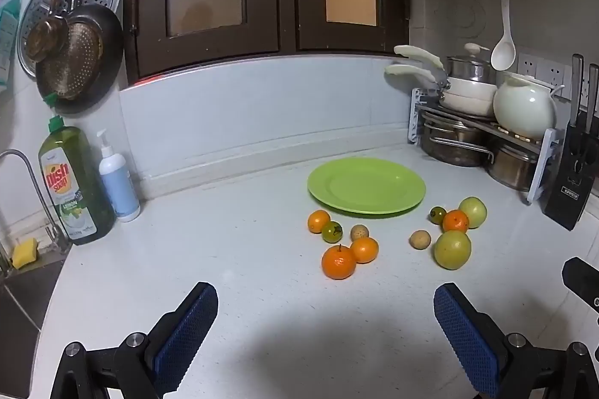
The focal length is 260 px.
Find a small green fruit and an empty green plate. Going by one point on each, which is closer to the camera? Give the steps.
Small green fruit: at (331, 231), depth ≈ 35.1 cm
Empty green plate: at (367, 185), depth ≈ 49.4 cm
Comparison: 35.1 < 49.4
Answer: small green fruit
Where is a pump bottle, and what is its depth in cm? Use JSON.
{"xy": [117, 181], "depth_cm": 36.6}
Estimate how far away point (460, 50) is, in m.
0.576
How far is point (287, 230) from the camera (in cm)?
39.0
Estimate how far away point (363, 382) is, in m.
0.196
